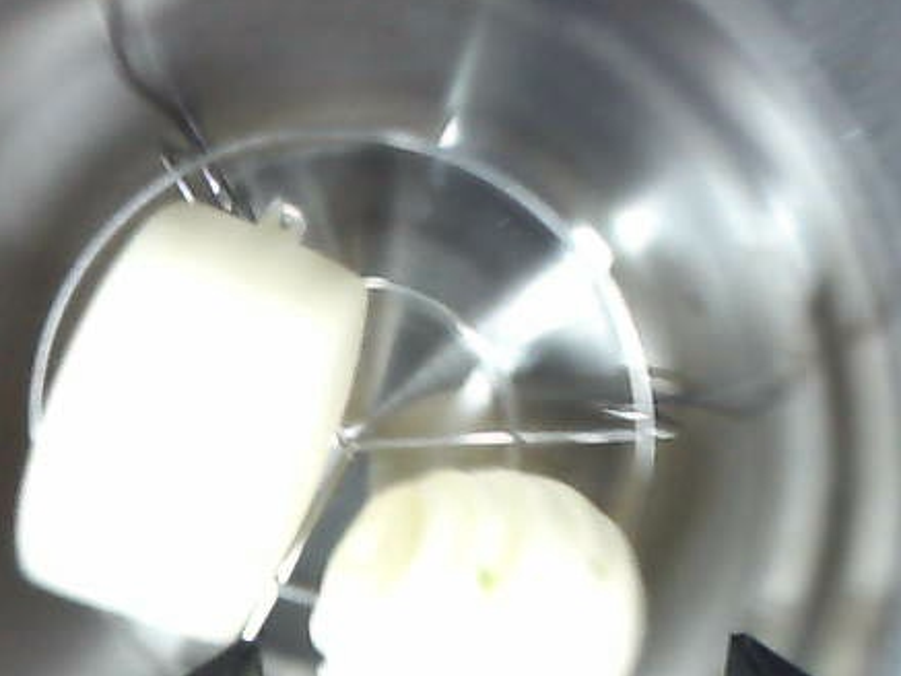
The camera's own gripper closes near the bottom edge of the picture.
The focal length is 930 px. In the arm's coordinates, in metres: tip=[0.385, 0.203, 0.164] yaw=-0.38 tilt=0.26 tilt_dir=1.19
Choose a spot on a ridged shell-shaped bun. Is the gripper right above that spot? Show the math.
Ridged shell-shaped bun: pixel (481, 631)
Where the gripper would land: (498, 637)
Gap right in the image ~ -0.002 m
Gap up in the image ~ 0.000 m
Image right, in the arm's axes = (cos(yaw), sin(yaw)) = (cos(-0.38), sin(-0.38)) = (0.929, -0.371)
Image up, in the arm's axes = (-sin(yaw), cos(yaw)) = (0.371, 0.929)
Move = gap right * image right + gap up * image up = -0.002 * (0.929, -0.371) + 0.000 * (0.371, 0.929) = (-0.002, 0.001) m
Target = tip + move = (0.385, 0.203) + (-0.002, 0.001) = (0.383, 0.204) m
Length of the move = sqrt((-0.002)**2 + 0.001**2) = 0.002 m
Lined up (within 0.02 m)? 0.002 < 0.02, so yes
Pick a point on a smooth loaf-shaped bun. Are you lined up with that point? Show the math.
Smooth loaf-shaped bun: pixel (188, 450)
Where the gripper would land: (498, 637)
Gap right in the image ~ -0.044 m
Gap up in the image ~ 0.028 m
Image right, in the arm's axes = (cos(yaw), sin(yaw)) = (cos(-0.38), sin(-0.38)) = (0.929, -0.371)
Image up, in the arm's axes = (-sin(yaw), cos(yaw)) = (0.371, 0.929)
Move = gap right * image right + gap up * image up = -0.044 * (0.929, -0.371) + 0.028 * (0.371, 0.929) = (-0.030, 0.042) m
Target = tip + move = (0.385, 0.203) + (-0.030, 0.042) = (0.355, 0.245) m
Length of the move = sqrt((-0.030)**2 + 0.042**2) = 0.052 m
Lined up (within 0.02 m)? 0.052 >= 0.02, so no
